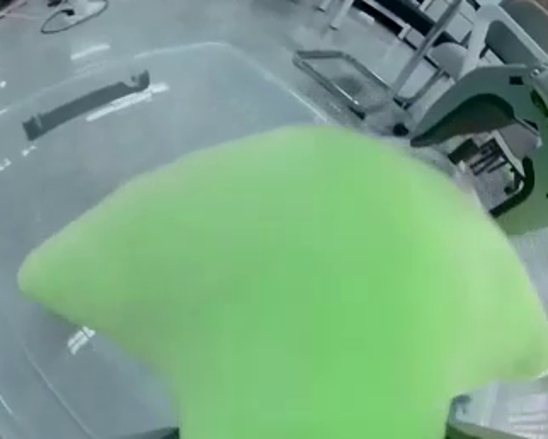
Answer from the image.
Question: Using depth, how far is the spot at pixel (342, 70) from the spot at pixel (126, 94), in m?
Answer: 1.26 metres

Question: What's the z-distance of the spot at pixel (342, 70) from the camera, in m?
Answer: 1.32 metres

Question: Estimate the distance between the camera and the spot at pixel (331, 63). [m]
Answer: 1.32 metres

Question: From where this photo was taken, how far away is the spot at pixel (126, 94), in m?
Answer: 0.35 metres

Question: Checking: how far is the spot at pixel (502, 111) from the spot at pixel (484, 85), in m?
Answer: 0.02 metres

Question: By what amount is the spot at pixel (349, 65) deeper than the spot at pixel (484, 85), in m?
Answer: 1.26 metres

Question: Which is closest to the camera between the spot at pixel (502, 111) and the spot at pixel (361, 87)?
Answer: the spot at pixel (502, 111)

